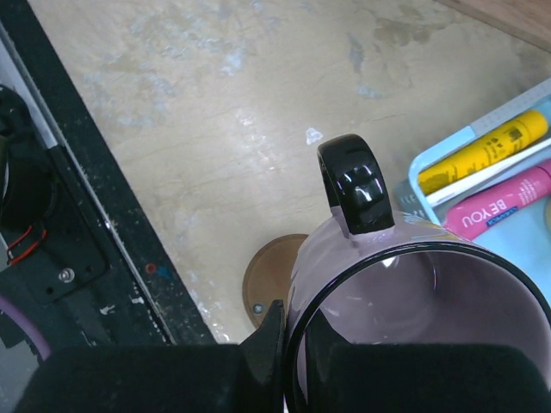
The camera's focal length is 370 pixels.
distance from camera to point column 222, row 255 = 364 mm.
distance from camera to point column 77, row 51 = 385 mm.
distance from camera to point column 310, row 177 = 366 mm.
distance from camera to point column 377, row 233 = 114 mm.
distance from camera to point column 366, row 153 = 112 mm.
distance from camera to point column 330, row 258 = 117 mm.
